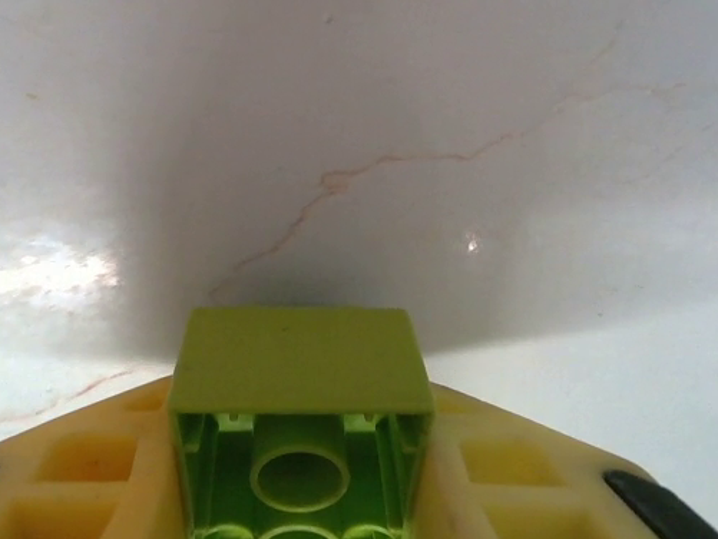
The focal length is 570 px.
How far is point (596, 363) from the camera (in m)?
0.106
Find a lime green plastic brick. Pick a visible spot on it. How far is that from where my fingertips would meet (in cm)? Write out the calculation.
Where the fingertips would meet: at (299, 407), depth ≈ 9.4 cm
Lime green plastic brick: at (301, 407), depth ≈ 7.2 cm
Forward = object depth - fingertip depth = 7.2 - 9.4 = -2.2 cm
Right of the fingertips ≈ 0.0 cm
Down from the fingertips ≈ -0.8 cm
Total distance = √(forward² + right² + down²) = √((-2.2)² + 0.0² + (-0.8)²) = 2.3 cm
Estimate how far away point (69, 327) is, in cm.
9.7
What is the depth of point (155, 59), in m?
0.077
